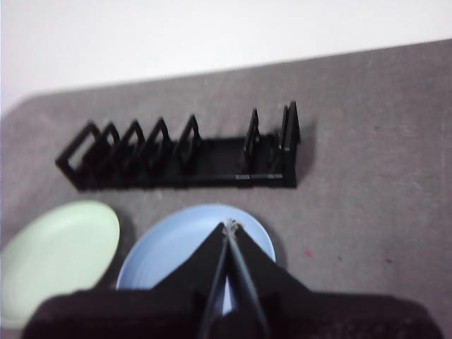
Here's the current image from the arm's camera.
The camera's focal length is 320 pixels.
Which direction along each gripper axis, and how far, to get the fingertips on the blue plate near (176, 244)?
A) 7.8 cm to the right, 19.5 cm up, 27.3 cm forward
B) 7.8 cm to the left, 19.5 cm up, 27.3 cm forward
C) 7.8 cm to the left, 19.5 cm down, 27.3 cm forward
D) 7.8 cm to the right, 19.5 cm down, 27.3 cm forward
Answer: C) 7.8 cm to the left, 19.5 cm down, 27.3 cm forward
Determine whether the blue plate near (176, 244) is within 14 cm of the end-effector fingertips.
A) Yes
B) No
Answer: B) No
